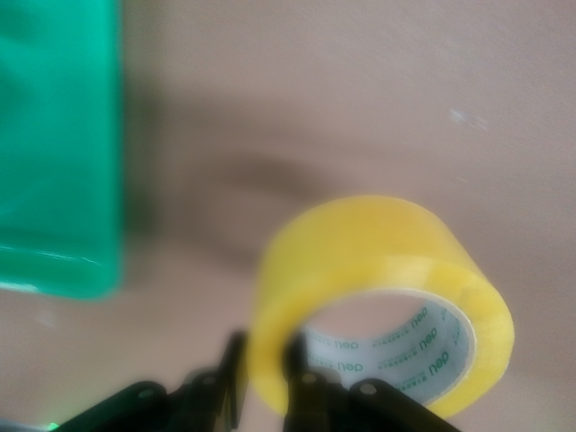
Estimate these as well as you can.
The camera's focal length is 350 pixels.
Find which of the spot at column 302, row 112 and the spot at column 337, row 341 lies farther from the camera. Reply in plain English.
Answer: The spot at column 302, row 112, I'd say.
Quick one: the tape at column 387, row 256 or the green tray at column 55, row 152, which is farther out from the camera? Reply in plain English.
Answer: The green tray is more distant.
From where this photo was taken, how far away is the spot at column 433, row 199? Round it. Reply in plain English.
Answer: 32 cm or so.
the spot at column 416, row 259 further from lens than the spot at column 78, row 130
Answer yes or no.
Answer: No.
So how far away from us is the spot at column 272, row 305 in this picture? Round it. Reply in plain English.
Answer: The camera is 13 cm from the spot at column 272, row 305.
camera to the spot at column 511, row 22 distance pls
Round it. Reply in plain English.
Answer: The spot at column 511, row 22 sits about 26 cm away.
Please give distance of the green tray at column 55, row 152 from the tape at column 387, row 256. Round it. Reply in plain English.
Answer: Straight line: 30 cm.
